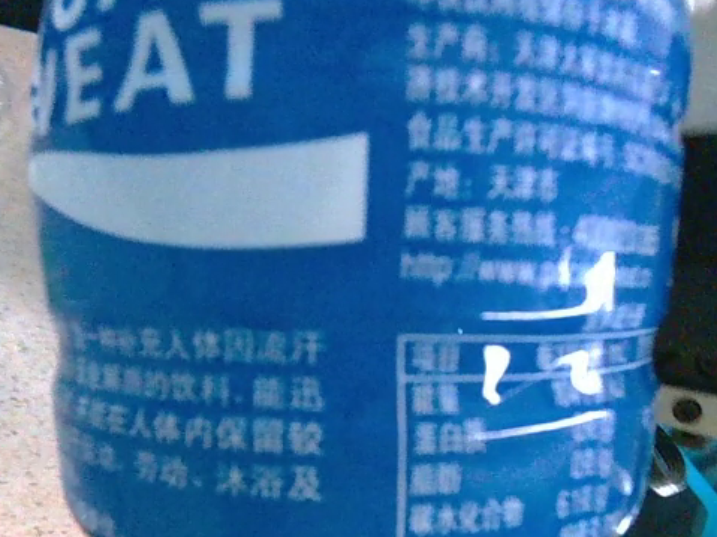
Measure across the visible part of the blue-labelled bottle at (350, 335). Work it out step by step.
Actual span ≈ 6.7 cm
Edges: (60, 335), (653, 335)
Apparent span = 653 − 60 = 593 px
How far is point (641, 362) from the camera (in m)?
0.07
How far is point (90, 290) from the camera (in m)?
0.06
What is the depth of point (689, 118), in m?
0.11
